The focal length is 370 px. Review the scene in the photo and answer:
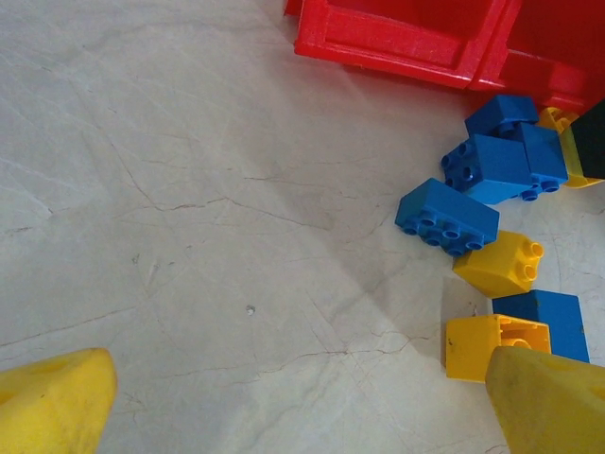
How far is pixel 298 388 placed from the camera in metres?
0.180

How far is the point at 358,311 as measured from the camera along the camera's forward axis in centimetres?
20.2

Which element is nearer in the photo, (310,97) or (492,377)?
(492,377)

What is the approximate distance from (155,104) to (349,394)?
0.611 ft

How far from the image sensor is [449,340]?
205mm

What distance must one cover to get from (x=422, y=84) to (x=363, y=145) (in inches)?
3.14

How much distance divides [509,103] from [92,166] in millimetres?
258

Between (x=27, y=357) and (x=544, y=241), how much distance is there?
309mm

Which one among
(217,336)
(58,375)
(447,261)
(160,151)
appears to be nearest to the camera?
(58,375)

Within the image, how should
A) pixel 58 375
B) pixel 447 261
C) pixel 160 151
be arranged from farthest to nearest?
pixel 447 261
pixel 160 151
pixel 58 375

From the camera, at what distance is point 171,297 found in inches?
6.94

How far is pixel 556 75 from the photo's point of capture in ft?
0.836

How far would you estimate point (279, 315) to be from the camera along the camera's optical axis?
18.9 centimetres

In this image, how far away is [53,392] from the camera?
7.1 centimetres

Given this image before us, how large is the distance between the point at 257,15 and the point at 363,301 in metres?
0.197

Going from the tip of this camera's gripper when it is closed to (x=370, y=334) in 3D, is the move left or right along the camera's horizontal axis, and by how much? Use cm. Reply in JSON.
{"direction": "right", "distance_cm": 3.9}

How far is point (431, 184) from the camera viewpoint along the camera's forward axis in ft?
0.671

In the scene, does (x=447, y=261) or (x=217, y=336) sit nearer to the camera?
(x=217, y=336)

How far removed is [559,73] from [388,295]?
200mm

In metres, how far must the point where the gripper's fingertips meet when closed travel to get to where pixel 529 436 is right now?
0.052

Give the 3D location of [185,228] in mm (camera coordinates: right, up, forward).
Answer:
(-56, 0, 188)

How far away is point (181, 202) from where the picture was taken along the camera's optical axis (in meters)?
0.192

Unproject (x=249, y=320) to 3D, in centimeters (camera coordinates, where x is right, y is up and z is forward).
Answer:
(-2.4, -4.5, 18.4)

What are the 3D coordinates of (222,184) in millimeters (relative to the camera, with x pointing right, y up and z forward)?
(-40, 24, 202)

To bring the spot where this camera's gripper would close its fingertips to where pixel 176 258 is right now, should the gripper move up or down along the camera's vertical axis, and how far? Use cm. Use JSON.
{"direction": "up", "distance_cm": 2.0}

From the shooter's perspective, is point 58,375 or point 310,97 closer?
point 58,375

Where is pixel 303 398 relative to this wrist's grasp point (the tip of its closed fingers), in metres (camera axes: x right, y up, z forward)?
(0.003, -0.048, 0.087)
